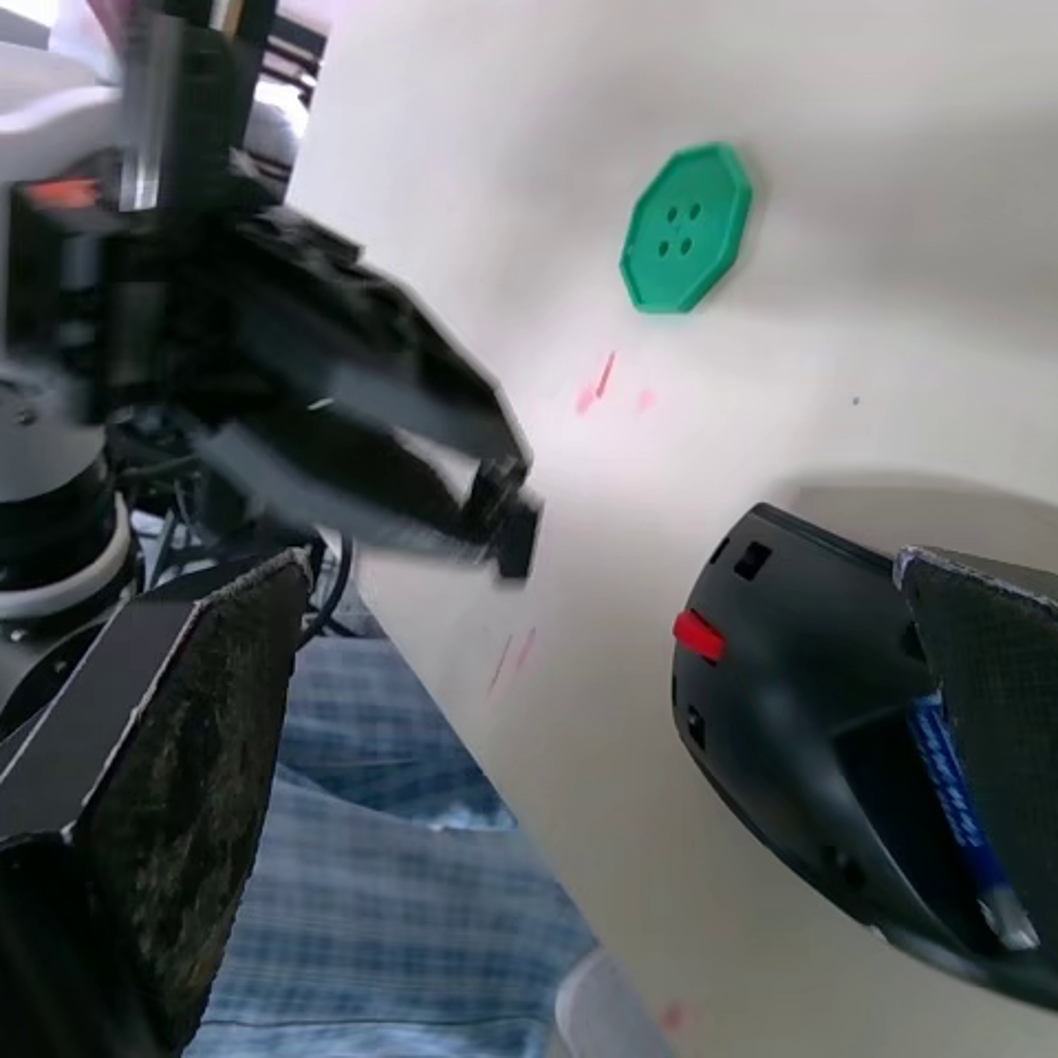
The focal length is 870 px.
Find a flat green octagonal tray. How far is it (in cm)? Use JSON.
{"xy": [688, 230], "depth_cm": 23.0}
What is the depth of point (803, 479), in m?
0.192
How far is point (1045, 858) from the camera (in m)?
0.075
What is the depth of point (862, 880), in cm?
14.1
